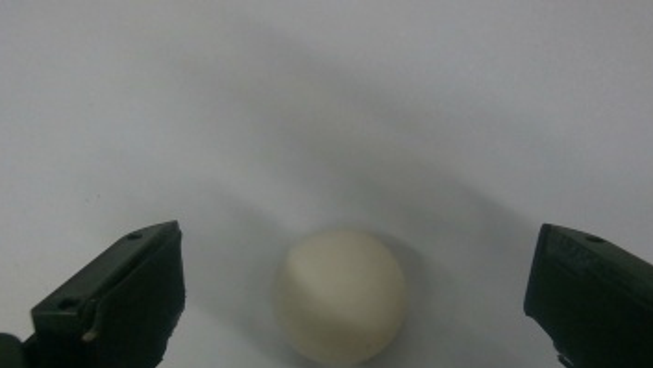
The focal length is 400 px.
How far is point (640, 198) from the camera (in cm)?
14.6
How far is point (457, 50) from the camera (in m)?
0.161
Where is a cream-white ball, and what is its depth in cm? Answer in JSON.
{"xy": [339, 298], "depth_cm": 12.6}
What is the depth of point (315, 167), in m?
0.150
